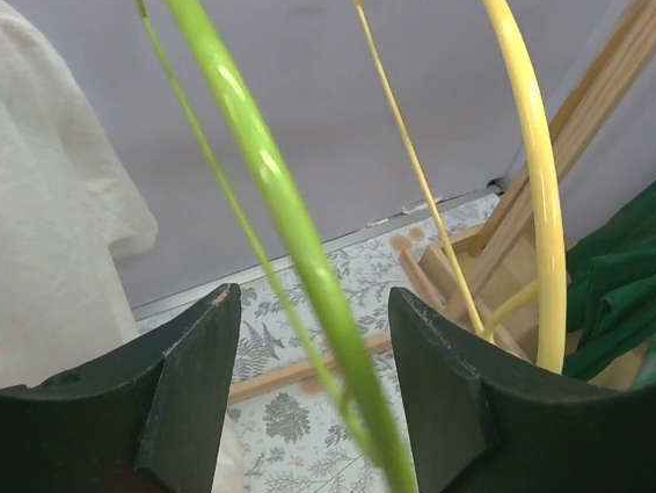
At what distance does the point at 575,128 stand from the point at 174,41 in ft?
1.200

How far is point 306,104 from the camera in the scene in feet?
1.799

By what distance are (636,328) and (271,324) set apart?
44.3cm

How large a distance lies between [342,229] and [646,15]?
528mm

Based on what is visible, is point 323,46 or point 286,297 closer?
point 323,46

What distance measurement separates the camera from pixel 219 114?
0.490m

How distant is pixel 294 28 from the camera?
46.1 cm

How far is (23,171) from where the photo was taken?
0.286 meters

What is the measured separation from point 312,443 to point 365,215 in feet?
1.283

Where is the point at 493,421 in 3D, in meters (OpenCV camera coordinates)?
(0.024, 0.025, 0.066)

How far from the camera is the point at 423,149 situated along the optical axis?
2.412 ft

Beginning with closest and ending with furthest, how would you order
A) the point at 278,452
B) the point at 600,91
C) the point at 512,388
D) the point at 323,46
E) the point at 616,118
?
the point at 512,388 < the point at 600,91 < the point at 323,46 < the point at 278,452 < the point at 616,118

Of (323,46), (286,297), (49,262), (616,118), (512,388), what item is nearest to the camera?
(512,388)

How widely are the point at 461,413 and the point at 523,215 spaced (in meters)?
0.450

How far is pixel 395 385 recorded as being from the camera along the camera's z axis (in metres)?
0.627

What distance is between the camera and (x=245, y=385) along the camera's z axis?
0.566 meters

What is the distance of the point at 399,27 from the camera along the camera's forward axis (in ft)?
1.723

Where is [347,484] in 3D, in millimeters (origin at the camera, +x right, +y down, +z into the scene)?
(23, 284, 543)

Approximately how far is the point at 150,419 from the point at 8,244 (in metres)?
0.274

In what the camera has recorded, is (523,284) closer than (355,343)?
No

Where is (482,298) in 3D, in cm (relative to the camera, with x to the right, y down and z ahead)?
(24.5, 8.2, 72.5)

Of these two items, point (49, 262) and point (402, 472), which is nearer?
point (402, 472)

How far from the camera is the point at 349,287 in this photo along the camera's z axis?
2.351 ft
